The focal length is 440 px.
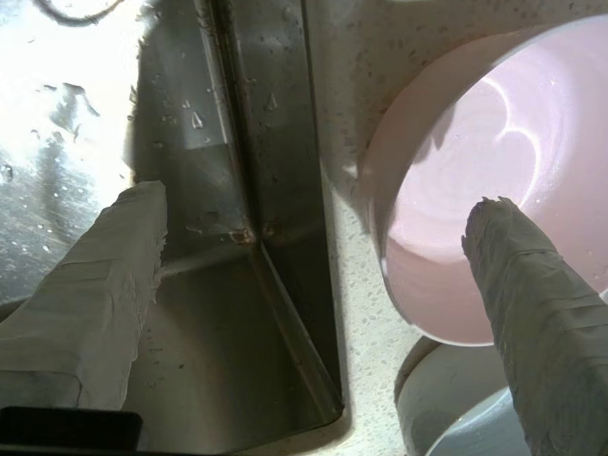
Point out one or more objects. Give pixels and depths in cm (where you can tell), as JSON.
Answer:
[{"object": "speckled counter", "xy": [357, 342]}, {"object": "pale pink cup", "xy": [557, 144], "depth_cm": 19.5}, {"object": "pale blue-white bowl", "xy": [453, 404], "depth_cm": 21.8}]

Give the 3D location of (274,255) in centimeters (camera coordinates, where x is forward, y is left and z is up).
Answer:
(37.3, 2.6, -2.3)

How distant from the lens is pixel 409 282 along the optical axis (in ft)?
0.600

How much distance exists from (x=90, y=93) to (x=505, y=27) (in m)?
0.292

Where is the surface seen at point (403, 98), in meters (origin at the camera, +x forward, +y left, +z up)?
(0.162, -0.035, 0.047)

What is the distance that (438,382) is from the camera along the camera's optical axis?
22.9 cm

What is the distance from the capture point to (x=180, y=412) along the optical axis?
0.998 ft

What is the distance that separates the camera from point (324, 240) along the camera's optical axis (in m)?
0.203

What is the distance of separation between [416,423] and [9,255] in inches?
13.94

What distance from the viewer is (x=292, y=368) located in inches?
12.40

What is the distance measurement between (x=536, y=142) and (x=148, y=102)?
0.907 feet

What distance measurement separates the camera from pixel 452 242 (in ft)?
0.683

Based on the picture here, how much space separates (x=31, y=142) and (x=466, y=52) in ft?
1.076

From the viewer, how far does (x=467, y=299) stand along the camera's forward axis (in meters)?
0.197

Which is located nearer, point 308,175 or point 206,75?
point 308,175

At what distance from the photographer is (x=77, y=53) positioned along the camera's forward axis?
0.320m

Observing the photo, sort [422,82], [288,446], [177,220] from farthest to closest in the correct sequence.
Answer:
[177,220] → [288,446] → [422,82]

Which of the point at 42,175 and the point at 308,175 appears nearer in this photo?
the point at 308,175
